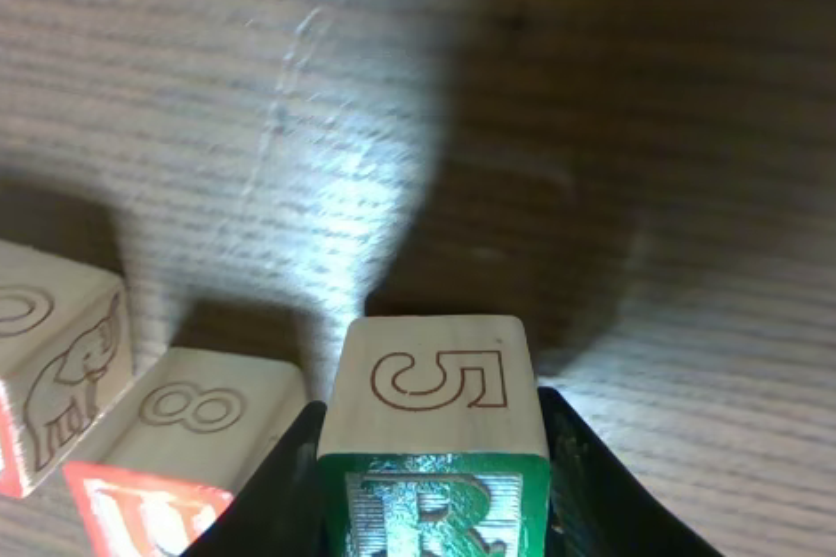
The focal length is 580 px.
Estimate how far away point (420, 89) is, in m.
0.085
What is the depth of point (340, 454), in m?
0.077
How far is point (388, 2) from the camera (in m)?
0.080
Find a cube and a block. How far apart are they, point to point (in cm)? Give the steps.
Cube: at (166, 460), depth ≈ 9.2 cm
Block: at (434, 468), depth ≈ 7.7 cm
Gap in the image plane ≈ 4.3 cm
Depth gap = 9.2 − 7.7 = 1.5 cm
Total distance = √(gap in the image plane² + depth gap²) = √(4.3² + 1.5²) = 4.6 cm
